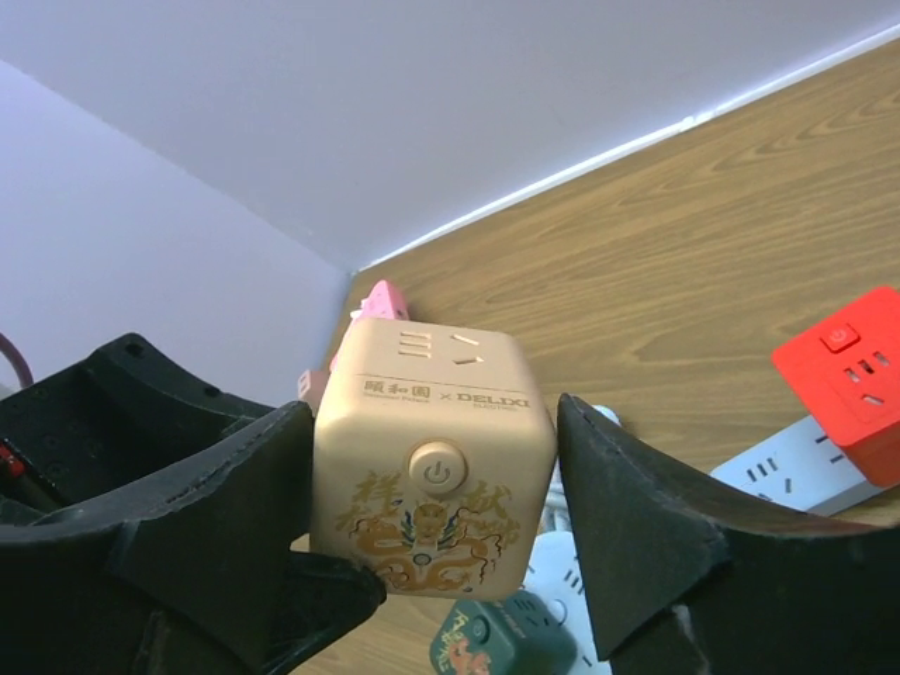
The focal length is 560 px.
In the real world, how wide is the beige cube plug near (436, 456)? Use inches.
2.1 in
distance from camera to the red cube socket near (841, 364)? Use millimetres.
247 mm
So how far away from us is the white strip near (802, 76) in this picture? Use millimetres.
452 mm
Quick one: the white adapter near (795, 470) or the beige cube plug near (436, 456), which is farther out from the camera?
The white adapter
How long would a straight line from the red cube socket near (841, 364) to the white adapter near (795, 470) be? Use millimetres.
76 mm
